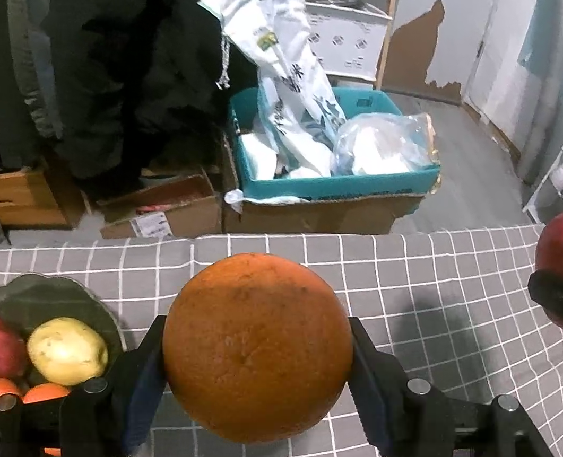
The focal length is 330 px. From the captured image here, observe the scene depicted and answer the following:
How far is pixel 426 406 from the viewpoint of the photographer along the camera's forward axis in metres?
0.06

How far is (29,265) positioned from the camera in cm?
29.9

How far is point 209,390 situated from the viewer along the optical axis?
78 millimetres

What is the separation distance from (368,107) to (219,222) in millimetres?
436

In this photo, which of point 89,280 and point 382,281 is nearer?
point 89,280

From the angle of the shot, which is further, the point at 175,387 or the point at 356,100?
the point at 356,100

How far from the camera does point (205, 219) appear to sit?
2.352 feet

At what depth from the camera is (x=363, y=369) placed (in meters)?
0.08

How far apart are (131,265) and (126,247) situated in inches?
1.02

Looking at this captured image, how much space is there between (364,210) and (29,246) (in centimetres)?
52.3

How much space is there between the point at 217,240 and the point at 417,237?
9.45 inches

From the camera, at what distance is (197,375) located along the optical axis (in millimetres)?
79

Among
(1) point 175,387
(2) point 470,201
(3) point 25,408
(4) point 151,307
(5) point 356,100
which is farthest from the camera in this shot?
(2) point 470,201

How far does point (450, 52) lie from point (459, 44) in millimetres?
79

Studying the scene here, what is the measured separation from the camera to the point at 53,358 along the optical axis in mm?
207

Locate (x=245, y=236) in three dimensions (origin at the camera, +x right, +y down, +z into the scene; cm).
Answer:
(-3.9, 0.8, 35.4)

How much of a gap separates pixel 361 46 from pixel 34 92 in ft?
2.15

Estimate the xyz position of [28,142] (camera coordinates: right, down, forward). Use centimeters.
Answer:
(-45.8, -16.4, 45.0)

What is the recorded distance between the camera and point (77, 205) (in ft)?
2.55

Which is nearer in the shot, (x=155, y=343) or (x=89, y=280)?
(x=155, y=343)

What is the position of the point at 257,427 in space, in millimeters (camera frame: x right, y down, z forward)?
(-6, 55, 78)

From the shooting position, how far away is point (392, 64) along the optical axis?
1483mm

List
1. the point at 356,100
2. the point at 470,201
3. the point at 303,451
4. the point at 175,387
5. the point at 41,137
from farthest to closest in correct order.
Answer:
the point at 470,201
the point at 356,100
the point at 41,137
the point at 303,451
the point at 175,387
